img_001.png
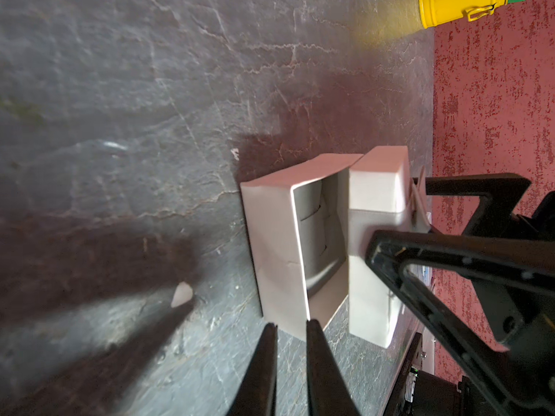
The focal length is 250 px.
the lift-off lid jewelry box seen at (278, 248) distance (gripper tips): 0.032 m.
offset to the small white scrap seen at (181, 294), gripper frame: Left by 0.043 m, up by 0.011 m, forward by 0.008 m.
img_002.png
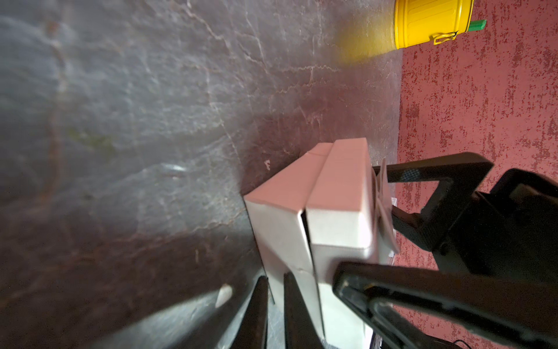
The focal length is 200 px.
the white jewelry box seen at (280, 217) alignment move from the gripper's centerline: Right by 0.001 m, up by 0.038 m.
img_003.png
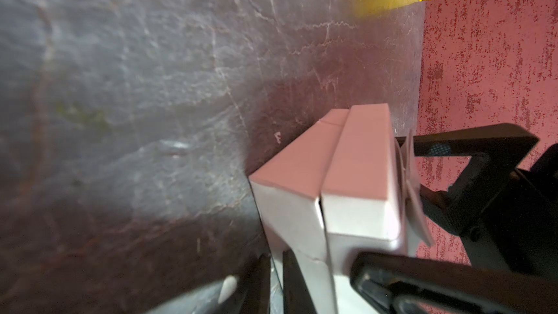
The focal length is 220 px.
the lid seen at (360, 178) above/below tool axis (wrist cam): Up by 0.045 m.
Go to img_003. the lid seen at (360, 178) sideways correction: Right by 0.027 m.
